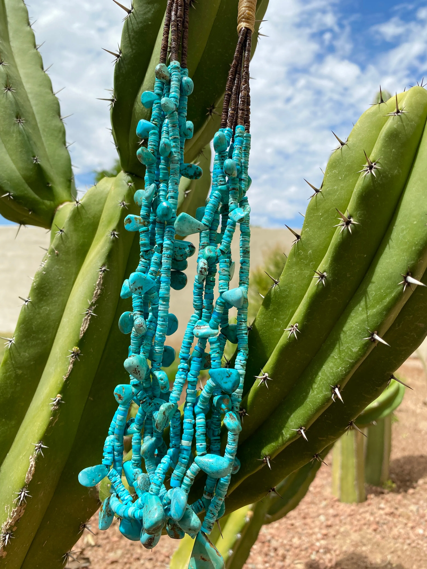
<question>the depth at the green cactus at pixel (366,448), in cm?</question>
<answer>Roughly 131.2 cm from the viewpoint.</answer>
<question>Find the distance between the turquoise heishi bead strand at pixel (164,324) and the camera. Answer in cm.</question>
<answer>41.0 cm from the camera.</answer>
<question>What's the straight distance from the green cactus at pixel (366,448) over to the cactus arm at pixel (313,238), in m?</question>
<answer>Close to 1.014 m.</answer>
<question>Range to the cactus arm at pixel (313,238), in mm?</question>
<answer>The camera is 431 mm from the cactus arm at pixel (313,238).</answer>
